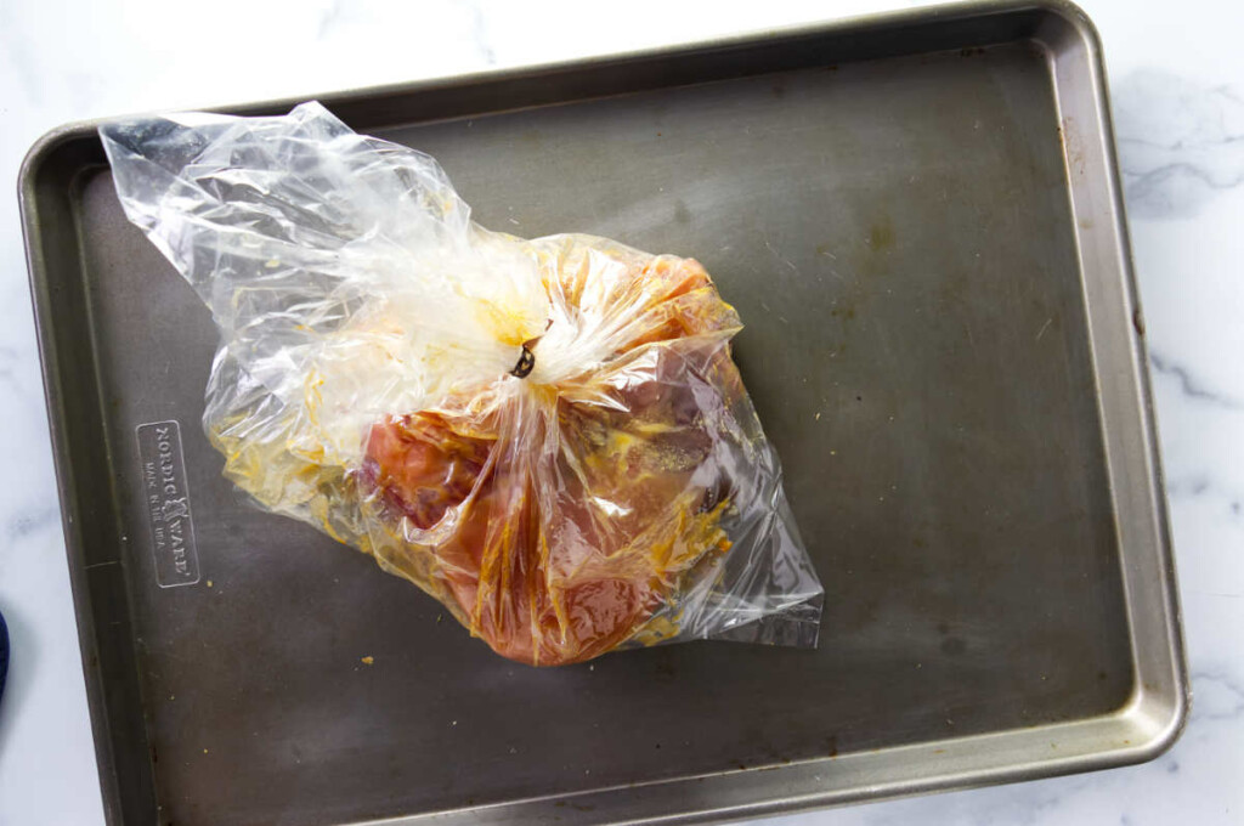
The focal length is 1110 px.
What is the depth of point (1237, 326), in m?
0.536
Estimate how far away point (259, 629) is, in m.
0.515
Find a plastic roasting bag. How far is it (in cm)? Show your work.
Location: (473, 392)
Edge pixels: (105, 134), (816, 631)
Apparent span = √((816 - 105)² + (631 - 134)²) = 867 px
Actual span ≈ 35.0 cm
Distance = focal length · actual span / apparent span = 1110 · 35.0 / 867 = 44.8 cm
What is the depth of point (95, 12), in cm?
54.1
